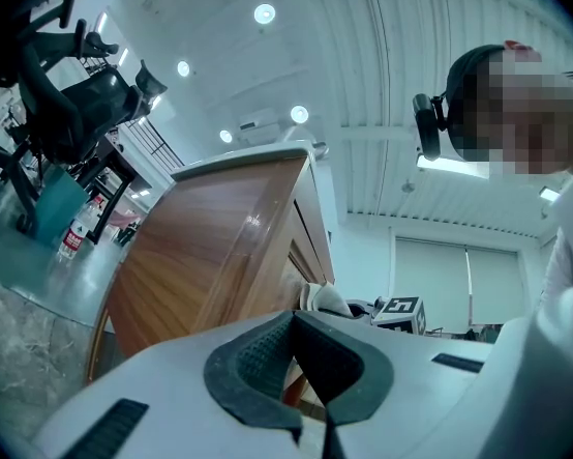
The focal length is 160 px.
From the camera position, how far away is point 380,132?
2.06 metres

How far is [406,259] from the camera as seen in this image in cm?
320.4

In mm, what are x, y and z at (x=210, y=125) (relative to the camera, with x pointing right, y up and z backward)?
(-3411, 4652, -5885)

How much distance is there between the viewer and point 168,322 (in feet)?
0.47

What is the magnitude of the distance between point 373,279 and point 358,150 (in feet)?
8.89

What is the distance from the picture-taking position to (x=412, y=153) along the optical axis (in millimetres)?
2177

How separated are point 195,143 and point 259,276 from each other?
8.64 meters

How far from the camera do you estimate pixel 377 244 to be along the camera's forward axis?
349.4cm

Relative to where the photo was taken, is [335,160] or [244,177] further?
[335,160]

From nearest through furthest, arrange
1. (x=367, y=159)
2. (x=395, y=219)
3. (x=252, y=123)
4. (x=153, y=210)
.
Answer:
(x=153, y=210) → (x=367, y=159) → (x=395, y=219) → (x=252, y=123)

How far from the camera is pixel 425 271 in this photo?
2908mm

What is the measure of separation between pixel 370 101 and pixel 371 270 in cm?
329.9

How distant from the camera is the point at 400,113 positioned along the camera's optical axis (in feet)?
5.78

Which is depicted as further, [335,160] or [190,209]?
[335,160]

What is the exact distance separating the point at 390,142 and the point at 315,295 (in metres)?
3.08

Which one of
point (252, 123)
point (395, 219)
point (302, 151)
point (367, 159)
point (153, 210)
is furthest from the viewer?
point (252, 123)

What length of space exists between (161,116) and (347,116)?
7021mm

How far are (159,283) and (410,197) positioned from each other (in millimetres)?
4155

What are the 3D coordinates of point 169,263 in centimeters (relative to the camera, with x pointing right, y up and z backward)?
(-17.6, -5.1, -20.0)

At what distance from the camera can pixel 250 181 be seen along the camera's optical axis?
0.24m

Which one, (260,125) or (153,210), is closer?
(153,210)

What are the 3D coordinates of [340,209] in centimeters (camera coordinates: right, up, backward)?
(133.4, 48.9, -369.8)

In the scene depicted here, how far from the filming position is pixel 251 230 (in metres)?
0.18
